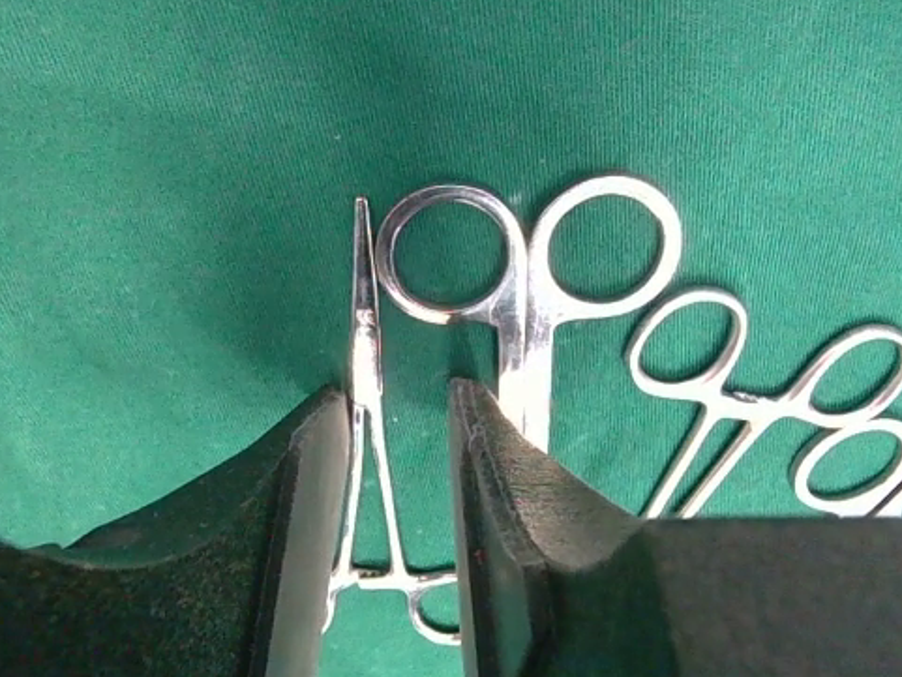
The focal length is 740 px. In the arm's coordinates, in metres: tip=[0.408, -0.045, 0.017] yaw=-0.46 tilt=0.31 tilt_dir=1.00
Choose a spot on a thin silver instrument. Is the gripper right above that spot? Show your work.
Thin silver instrument: pixel (526, 304)
Spot straight below the gripper: (395, 395)
Offset right in the image ≈ 0.024 m
Offset up in the image ≈ 0.023 m
Image right, in the arm's axes = (cos(yaw), sin(yaw)) = (cos(-0.46), sin(-0.46)) = (0.896, -0.444)
Image up, in the arm's axes = (-sin(yaw), cos(yaw)) = (0.444, 0.896)
Move = offset right × image right + offset up × image up = 0.024 × (0.896, -0.444) + 0.023 × (0.444, 0.896) = (0.032, 0.010) m
New position = tip + move = (0.408, -0.045) + (0.032, 0.010) = (0.440, -0.035) m
Length of the move = √(0.032² + 0.010²) = 0.034 m
Lined up (within 0.02 m)? 0.034 ≥ 0.02, so no
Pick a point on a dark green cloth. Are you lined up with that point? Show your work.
Dark green cloth: pixel (126, 70)
Spot straight below the gripper: (395, 395)
Offset right in the image ≈ -0.039 m
Offset up in the image ≈ 0.067 m
Image right, in the arm's axes = (cos(yaw), sin(yaw)) = (cos(-0.46), sin(-0.46)) = (0.896, -0.444)
Image up, in the arm's axes = (-sin(yaw), cos(yaw)) = (0.444, 0.896)
Move = offset right × image right + offset up × image up = -0.039 × (0.896, -0.444) + 0.067 × (0.444, 0.896) = (-0.005, 0.077) m
New position = tip + move = (0.408, -0.045) + (-0.005, 0.077) = (0.403, 0.032) m
Length of the move = √((-0.005)² + 0.077²) = 0.077 m
Lined up (within 0.02 m)? 0.077 ≥ 0.02, so no
